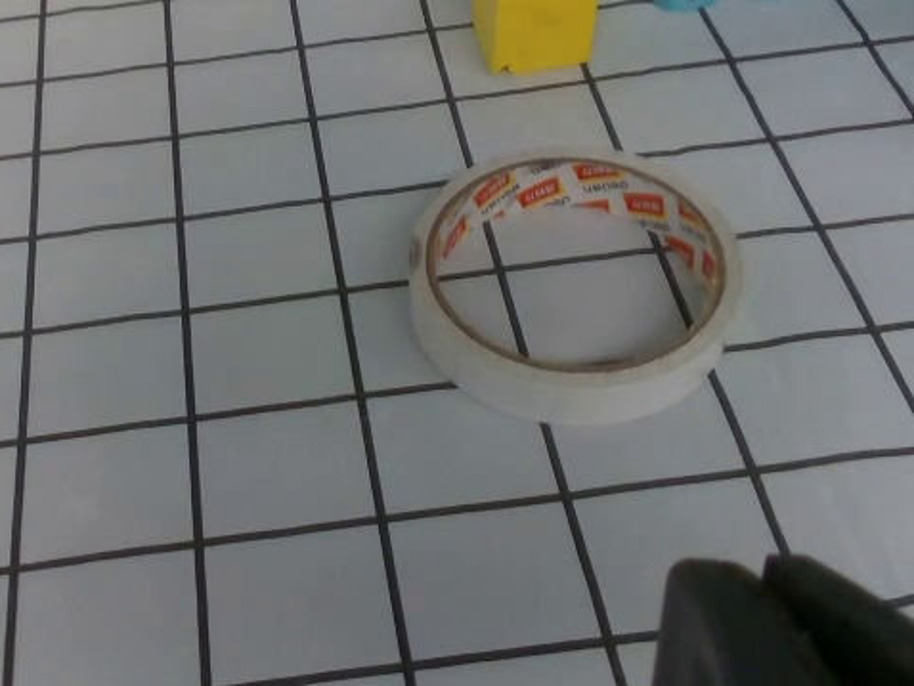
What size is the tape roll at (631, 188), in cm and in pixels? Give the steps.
Actual size ≈ 9.3 cm
Edge pixels: (410, 286), (740, 286)
Size in pixels = 740 − 410 = 330 px
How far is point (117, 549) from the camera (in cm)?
31.6
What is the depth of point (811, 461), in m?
0.32
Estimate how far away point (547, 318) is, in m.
0.36
